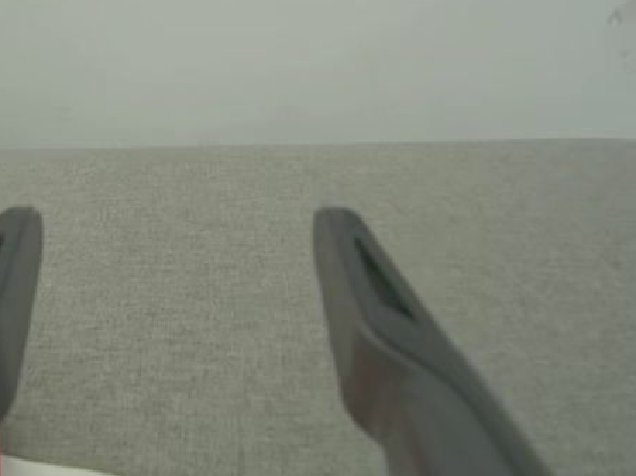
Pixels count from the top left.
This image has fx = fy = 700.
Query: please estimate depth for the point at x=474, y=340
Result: 27.7 cm
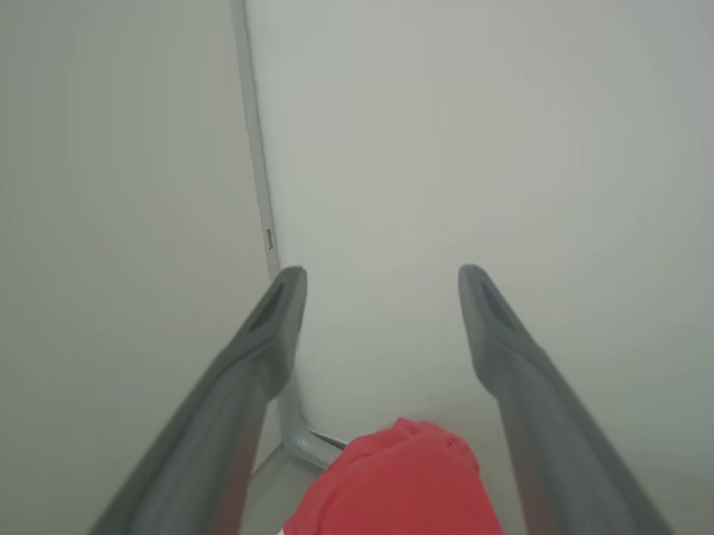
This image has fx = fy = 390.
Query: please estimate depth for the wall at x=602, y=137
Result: 41.5 cm
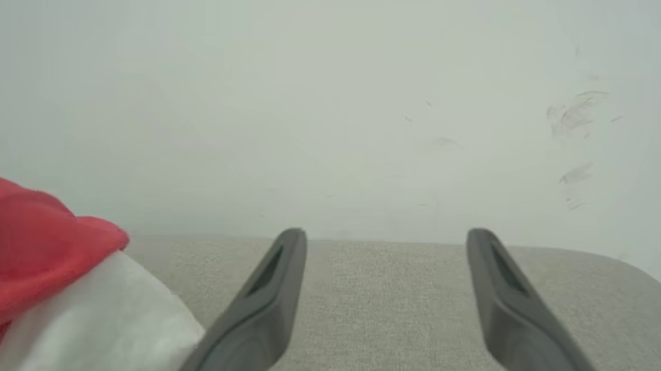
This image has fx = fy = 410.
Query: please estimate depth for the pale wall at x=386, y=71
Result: 54.8 cm
